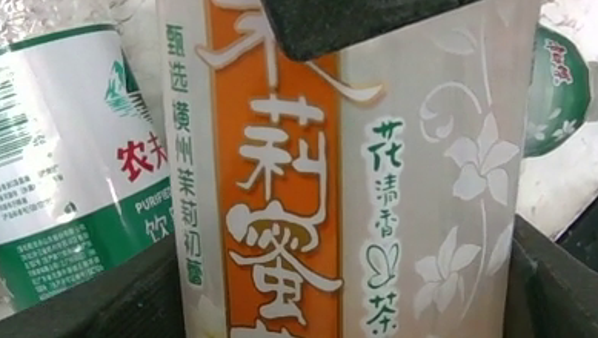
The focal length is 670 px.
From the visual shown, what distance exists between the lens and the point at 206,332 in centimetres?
10.8

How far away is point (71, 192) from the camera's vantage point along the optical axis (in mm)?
207

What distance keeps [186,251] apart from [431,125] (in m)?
0.043

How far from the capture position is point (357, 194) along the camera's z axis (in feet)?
0.298

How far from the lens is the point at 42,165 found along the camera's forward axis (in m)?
0.204

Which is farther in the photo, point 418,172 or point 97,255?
point 97,255

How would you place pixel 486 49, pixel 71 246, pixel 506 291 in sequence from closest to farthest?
pixel 486 49 < pixel 506 291 < pixel 71 246

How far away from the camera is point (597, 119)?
0.311m

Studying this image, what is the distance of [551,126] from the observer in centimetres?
27.7

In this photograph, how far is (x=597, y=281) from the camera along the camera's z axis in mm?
96

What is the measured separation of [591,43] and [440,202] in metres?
0.317

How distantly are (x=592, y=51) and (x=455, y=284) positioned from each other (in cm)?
31.3

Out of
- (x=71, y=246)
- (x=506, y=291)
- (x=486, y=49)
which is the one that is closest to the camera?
(x=486, y=49)

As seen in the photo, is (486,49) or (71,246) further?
(71,246)

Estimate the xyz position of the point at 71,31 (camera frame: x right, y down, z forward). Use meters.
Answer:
(-0.068, -0.042, 0.209)

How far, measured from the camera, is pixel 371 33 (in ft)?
0.247

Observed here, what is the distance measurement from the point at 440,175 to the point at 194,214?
0.119 ft

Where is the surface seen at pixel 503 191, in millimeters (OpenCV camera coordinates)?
(31, 3, 99)

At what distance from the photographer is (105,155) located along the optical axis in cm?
21.2

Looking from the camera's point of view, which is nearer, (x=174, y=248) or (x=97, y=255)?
(x=174, y=248)

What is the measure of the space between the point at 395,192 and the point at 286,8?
3.0 centimetres

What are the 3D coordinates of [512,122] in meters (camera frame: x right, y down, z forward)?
(0.032, -0.007, 0.095)

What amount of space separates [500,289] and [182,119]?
0.189ft
